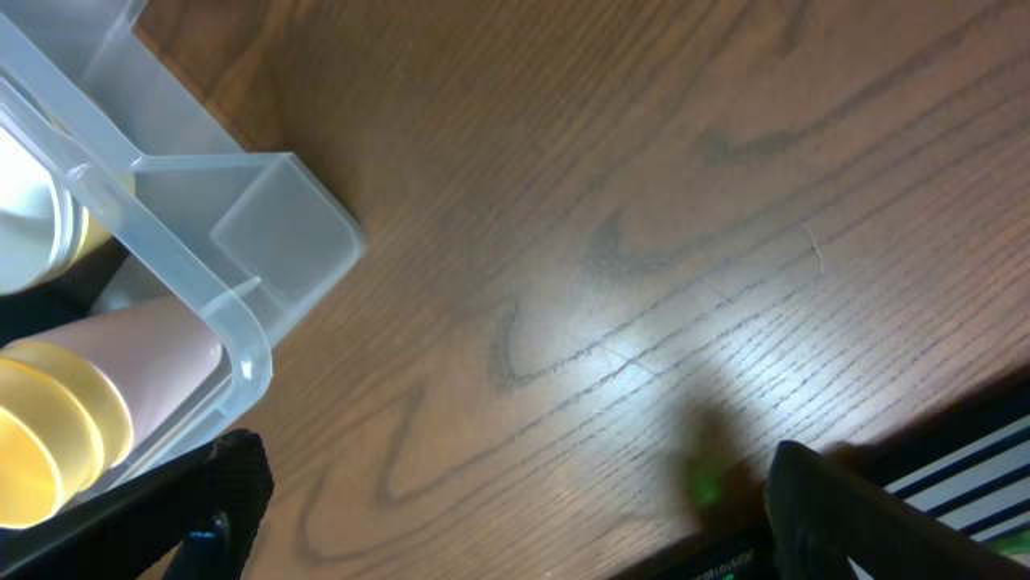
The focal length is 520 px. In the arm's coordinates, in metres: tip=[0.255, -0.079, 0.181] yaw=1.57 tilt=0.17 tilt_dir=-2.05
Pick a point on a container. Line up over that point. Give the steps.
Container: pixel (234, 226)
Spot straight below the gripper: (566, 229)
Offset right in the picture ≈ -0.193 m
Offset up in the picture ≈ -0.005 m
Picture right, in the arm's axes = (cos(yaw), sin(yaw)) = (cos(1.57), sin(1.57)) = (0.001, 1.000)
Picture up, in the arm's axes = (-sin(yaw), cos(yaw)) = (-1.000, 0.001)
Move = offset right · picture right + offset up · picture up = -0.193 · (0.001, 1.000) + (-0.005) · (-1.000, 0.001) = (0.005, -0.193) m
New position = tip + move = (0.255, -0.079) + (0.005, -0.193) = (0.260, -0.272) m
Length of the move = √(0.005² + (-0.193)²) = 0.193 m
Lined up already (within 0.02 m)? 0.193 ≥ 0.02, so no
